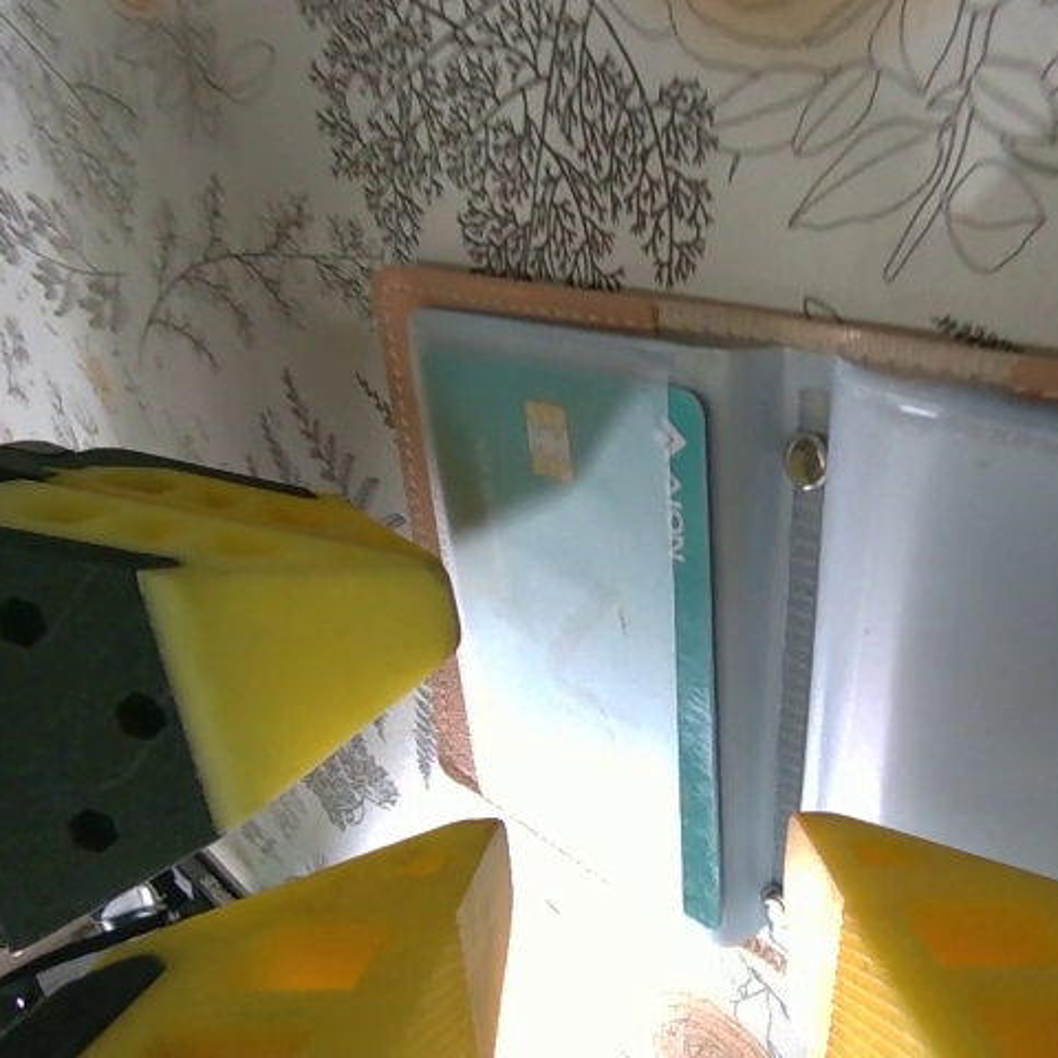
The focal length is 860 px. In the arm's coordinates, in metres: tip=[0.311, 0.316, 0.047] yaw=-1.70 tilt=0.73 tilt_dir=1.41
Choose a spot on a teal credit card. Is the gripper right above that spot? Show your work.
Teal credit card: at (571, 468)
Spot straight below the gripper: (800, 724)
Gap right in the picture ≈ -0.036 m
Gap up in the picture ≈ 0.030 m
Picture right, in the arm's axes = (cos(yaw), sin(yaw)) = (cos(-1.70), sin(-1.70)) = (-0.129, -0.992)
Picture up, in the arm's axes = (-sin(yaw), cos(yaw)) = (0.992, -0.129)
Move = gap right × picture right + gap up × picture up = -0.036 × (-0.129, -0.992) + 0.030 × (0.992, -0.129) = (0.034, 0.032) m
Target = tip + move = (0.311, 0.316) + (0.034, 0.032) = (0.345, 0.348) m
Length of the move = √(0.034² + 0.032²) = 0.047 m
Lined up (within 0.02 m)? 0.047 ≥ 0.02, so no
